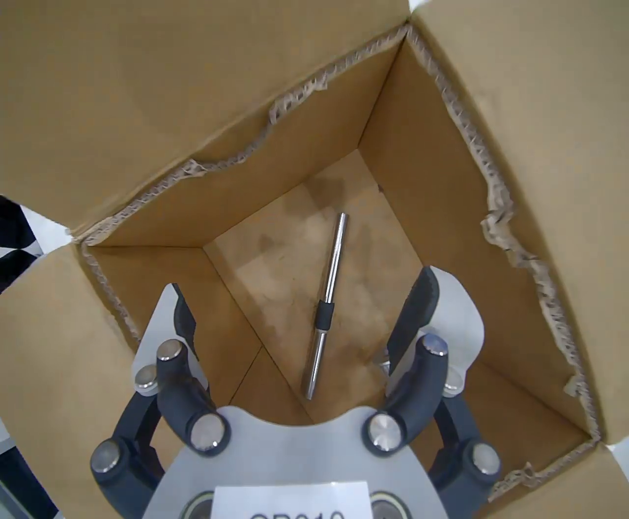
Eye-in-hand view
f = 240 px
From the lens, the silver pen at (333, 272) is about 269 mm away.
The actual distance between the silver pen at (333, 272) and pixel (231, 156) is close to 164 mm.
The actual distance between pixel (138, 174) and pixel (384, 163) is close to 202 mm.
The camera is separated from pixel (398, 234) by 274 mm.
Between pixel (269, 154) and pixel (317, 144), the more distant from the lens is pixel (317, 144).
